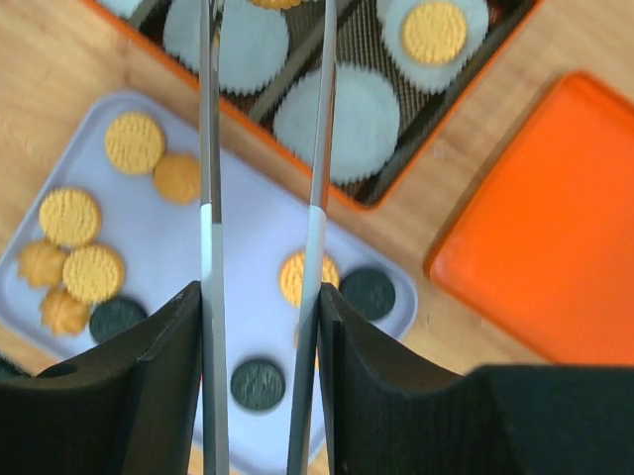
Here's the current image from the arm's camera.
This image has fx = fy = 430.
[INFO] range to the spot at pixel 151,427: 7.3 cm.
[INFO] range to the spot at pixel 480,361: 37.9 cm.
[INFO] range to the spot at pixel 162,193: 32.8 cm.
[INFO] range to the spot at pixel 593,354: 38.6 cm.
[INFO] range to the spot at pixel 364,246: 34.7 cm.
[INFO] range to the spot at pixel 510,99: 35.3 cm.
